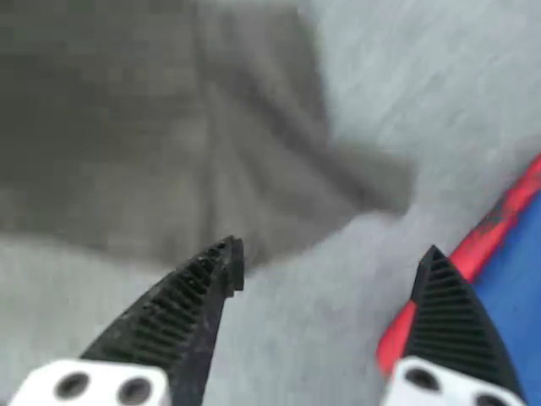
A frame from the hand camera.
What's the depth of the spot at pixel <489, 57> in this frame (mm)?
About 164 mm.

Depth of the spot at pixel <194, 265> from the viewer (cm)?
About 11.7 cm.

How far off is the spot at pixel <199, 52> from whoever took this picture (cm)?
About 16.6 cm.

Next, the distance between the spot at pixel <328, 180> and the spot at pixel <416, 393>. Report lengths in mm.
About 125 mm.

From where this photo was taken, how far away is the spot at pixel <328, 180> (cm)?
About 18.8 cm.

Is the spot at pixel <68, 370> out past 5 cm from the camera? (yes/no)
Yes.

